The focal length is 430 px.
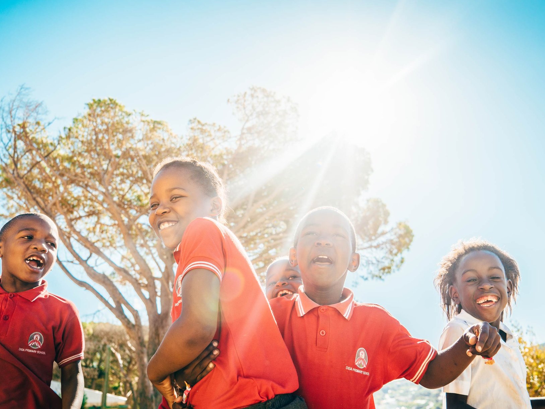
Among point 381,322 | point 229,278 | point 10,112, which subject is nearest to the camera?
point 229,278

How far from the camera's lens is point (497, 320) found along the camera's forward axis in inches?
101

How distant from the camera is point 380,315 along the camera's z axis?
2062mm

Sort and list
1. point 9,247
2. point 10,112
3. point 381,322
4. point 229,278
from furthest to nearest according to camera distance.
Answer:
point 10,112 → point 9,247 → point 381,322 → point 229,278

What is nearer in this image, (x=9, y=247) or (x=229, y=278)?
(x=229, y=278)

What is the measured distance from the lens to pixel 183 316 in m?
1.40

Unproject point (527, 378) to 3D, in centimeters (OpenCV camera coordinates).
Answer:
(716, 489, 1195)

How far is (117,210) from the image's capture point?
1159 cm

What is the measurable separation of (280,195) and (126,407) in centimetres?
1283

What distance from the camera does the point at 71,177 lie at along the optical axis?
1183 cm

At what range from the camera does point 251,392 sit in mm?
1459

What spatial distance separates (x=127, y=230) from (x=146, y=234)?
1639 mm

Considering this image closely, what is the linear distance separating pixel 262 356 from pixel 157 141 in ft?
35.9

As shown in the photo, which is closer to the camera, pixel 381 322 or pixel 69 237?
pixel 381 322

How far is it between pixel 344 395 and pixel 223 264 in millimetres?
842

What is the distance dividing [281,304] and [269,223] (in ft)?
33.6

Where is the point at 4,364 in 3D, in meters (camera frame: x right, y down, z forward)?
(-1.39, 0.83, 2.26)

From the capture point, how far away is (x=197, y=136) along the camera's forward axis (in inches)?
471

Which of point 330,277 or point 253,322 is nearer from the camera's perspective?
point 253,322

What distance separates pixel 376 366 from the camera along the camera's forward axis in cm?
196

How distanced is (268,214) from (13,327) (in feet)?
31.6

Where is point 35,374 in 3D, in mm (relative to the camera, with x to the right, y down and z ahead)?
(-1261, 906, 2316)

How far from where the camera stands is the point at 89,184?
38.9ft
